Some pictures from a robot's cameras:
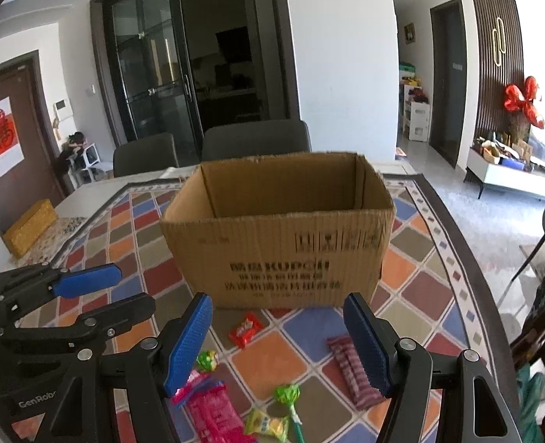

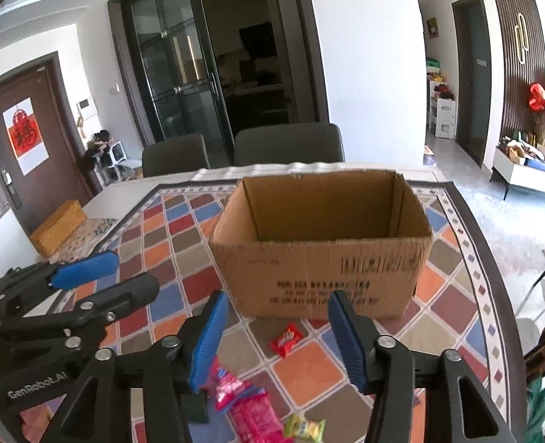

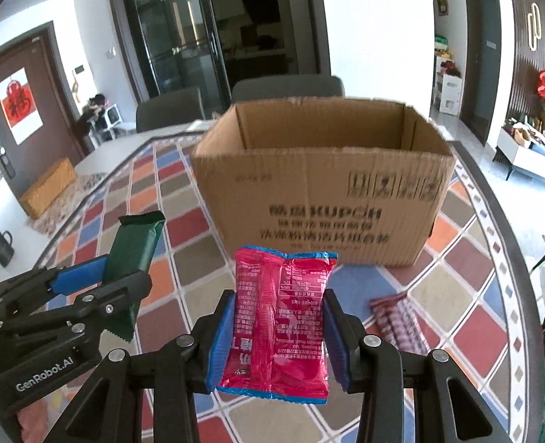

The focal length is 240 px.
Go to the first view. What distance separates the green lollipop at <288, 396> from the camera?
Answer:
The range from the camera to the green lollipop at <288, 396> is 18.5cm.
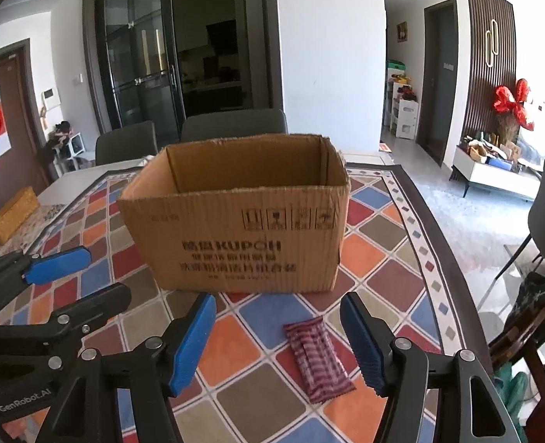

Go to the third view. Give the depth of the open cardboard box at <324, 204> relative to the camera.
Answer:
The distance from the camera to the open cardboard box at <324, 204> is 20.4cm.
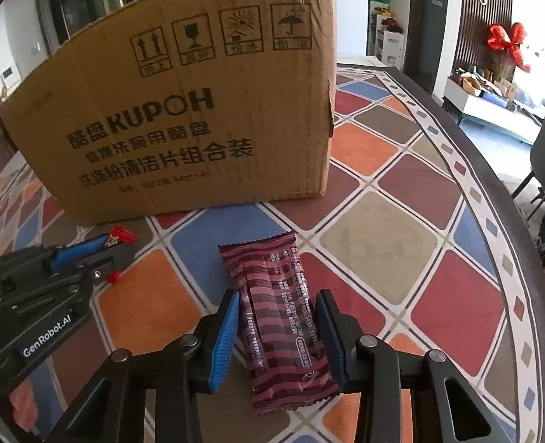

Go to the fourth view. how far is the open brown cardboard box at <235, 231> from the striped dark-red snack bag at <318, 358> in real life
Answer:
The segment joining the striped dark-red snack bag at <318, 358> and the open brown cardboard box at <235, 231> has a length of 15.2cm.
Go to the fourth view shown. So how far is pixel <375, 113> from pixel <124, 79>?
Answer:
As the crow flies, pixel <375, 113> to pixel <124, 79> is 184.6cm.
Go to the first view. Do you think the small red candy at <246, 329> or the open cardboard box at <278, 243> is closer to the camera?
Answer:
Of the small red candy at <246, 329> and the open cardboard box at <278, 243>, the camera is closer to the open cardboard box.
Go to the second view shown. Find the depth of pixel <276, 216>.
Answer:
Pixel <276, 216> sits 37.9cm from the camera.
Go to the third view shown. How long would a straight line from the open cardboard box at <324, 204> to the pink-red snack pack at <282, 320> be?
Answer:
Measured in 3D, the distance from the open cardboard box at <324, 204> to the pink-red snack pack at <282, 320> is 12.2cm.
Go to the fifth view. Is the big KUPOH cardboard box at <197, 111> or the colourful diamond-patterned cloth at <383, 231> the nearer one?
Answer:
Between the big KUPOH cardboard box at <197, 111> and the colourful diamond-patterned cloth at <383, 231>, the one closer to the camera is the big KUPOH cardboard box.
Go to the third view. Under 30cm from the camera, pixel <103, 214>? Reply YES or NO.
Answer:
NO
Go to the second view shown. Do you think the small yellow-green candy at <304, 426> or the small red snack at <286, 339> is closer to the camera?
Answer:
Between the small yellow-green candy at <304, 426> and the small red snack at <286, 339>, the lens is nearest to the small yellow-green candy.
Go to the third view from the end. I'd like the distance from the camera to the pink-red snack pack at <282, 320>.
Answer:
Seen from the camera, the pink-red snack pack at <282, 320> lies at a depth of 10.6cm.
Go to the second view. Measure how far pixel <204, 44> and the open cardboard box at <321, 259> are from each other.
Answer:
The distance of pixel <204, 44> from the open cardboard box at <321, 259> is about 170.1cm.
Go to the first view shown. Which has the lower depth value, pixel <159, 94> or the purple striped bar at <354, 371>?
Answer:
The nearer to the camera, of pixel <159, 94> and the purple striped bar at <354, 371>, is the purple striped bar at <354, 371>.
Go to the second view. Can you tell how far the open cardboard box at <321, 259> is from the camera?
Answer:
The open cardboard box at <321, 259> is at a depth of 22.3cm.
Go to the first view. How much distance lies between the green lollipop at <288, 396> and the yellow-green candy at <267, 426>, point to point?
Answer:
Measured point to point, the green lollipop at <288, 396> and the yellow-green candy at <267, 426> are 3.7cm apart.
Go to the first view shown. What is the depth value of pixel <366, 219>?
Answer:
Along the camera's viewing axis, pixel <366, 219> is 19.5cm out.
